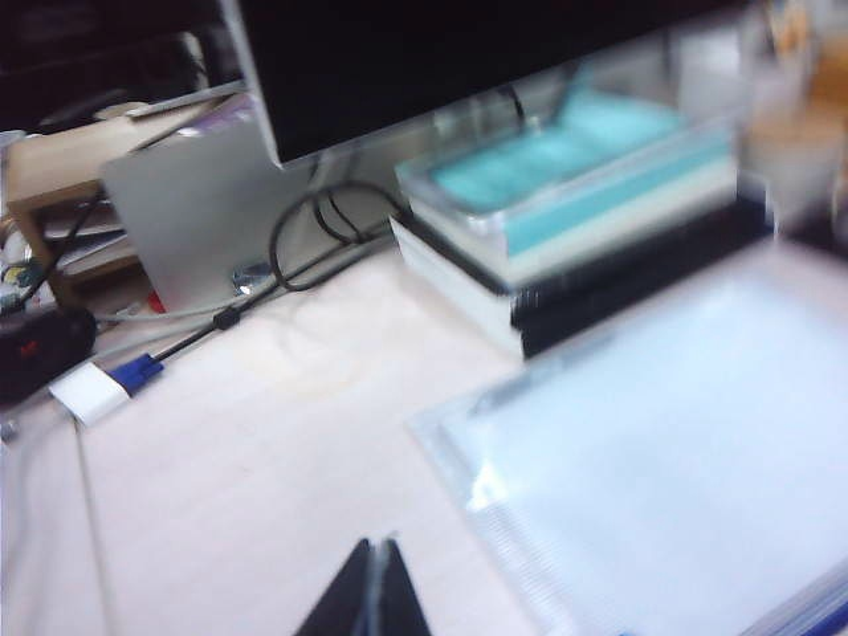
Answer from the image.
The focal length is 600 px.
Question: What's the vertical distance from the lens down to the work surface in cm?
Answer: 31.9 cm.

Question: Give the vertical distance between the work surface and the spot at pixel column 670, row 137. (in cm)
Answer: 9.4 cm.

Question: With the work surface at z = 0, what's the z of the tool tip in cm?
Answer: 23.4 cm.

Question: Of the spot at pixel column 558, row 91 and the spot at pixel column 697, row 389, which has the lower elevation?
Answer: The spot at pixel column 697, row 389.

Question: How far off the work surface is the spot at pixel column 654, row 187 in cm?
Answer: 7.2 cm.

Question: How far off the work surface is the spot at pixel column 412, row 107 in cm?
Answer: 18.1 cm.

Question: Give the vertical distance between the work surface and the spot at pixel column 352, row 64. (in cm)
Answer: 22.1 cm.

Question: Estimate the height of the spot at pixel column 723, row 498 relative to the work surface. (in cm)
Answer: 0.0 cm.

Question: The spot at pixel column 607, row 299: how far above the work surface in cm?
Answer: 1.8 cm.

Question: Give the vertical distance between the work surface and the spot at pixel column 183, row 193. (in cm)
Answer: 11.3 cm.

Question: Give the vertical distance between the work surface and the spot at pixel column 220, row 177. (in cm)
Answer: 11.7 cm.

